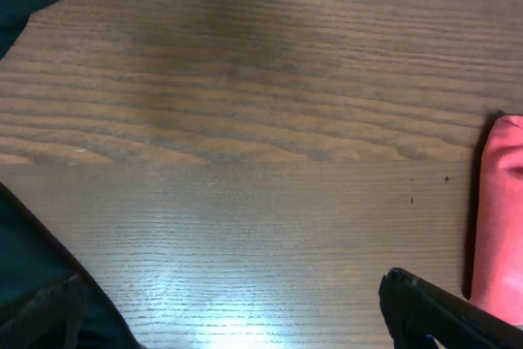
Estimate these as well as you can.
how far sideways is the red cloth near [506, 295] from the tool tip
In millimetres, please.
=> Just about 242 millimetres to the right.
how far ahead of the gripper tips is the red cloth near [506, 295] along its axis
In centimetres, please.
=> Looks like 13.1 centimetres.
